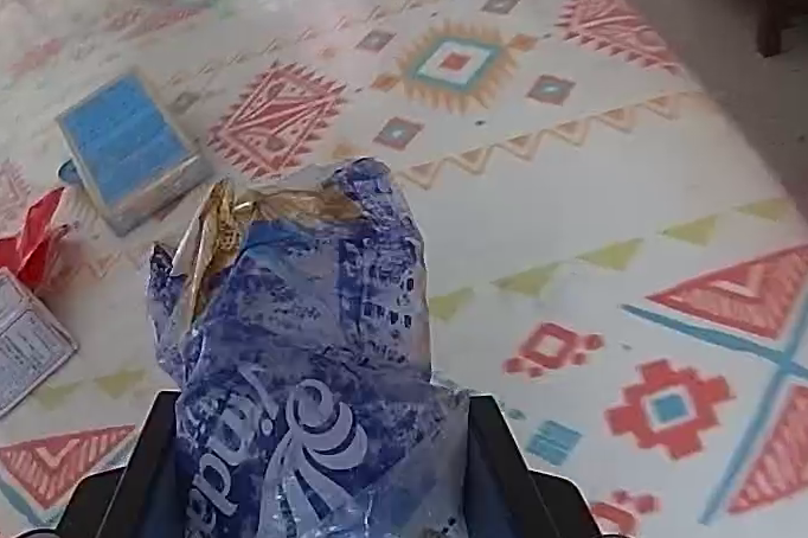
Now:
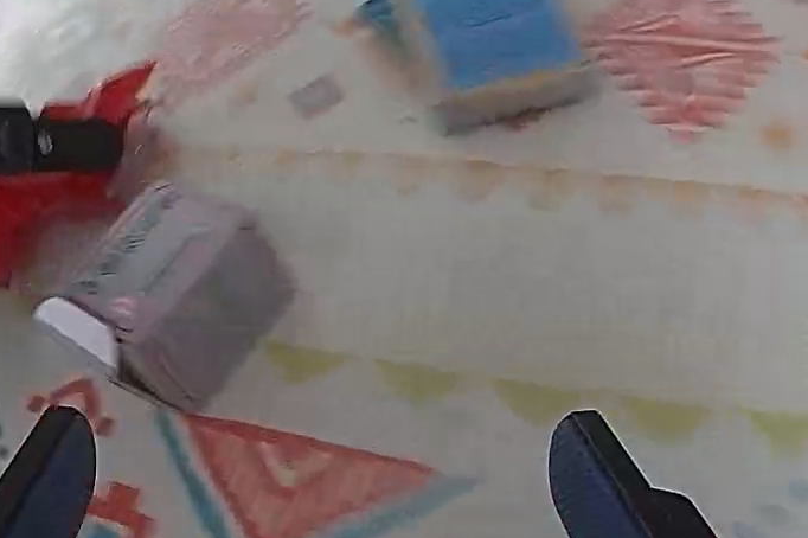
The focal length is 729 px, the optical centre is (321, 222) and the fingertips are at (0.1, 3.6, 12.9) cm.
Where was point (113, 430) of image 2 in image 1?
out of view
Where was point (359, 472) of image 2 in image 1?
[94, 443]
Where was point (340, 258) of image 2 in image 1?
[77, 327]
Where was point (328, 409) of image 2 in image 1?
[72, 415]
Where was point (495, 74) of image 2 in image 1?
[134, 188]
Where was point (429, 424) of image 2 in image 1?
[128, 403]
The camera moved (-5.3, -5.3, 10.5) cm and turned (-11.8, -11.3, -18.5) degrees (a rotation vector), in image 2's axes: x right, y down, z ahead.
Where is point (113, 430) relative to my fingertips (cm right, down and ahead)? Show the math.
Same point in image 1: out of view, so can't triangulate
Depth by eye ≈ 18.4 cm
Right of the camera ≈ -5.6 cm
Down from the camera ≈ 5.6 cm
From the fingertips = (right, down, depth) - fingertips = (-5.6, 5.6, 18.4) - (0.1, 3.6, 12.9) = (-5.7, 2.0, 5.5) cm
Between the fingers? no
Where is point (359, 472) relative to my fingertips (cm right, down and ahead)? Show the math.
Same point in image 1: (94, 443)
Lens distortion: noticeable, but triangulation still works here
With the camera's turn undone = (94, 443) rotated by (11.8, 11.3, 18.5) degrees = (217, 228)
Disparity in y = 228 - 472 = -244 px
Pixels from centre = 228 - 222 = 6 px
Depth = (focal length · move down - pixels from centre · move ahead) / disparity = (729 · (-5.3) - 6 · 10.5) / (-244) = (-3863.7 - 63) / (-244) = -3926.7 / (-244) = 16.1 cm
Right of the camera ≈ 0.9 cm
Down from the camera ≈ 5.8 cm
From the fingertips = (right, down, depth) - fingertips = (0.9, 5.8, 16.1) - (0.1, 3.6, 12.9) = (0.8, 2.2, 3.2) cm
Between the fingers? no
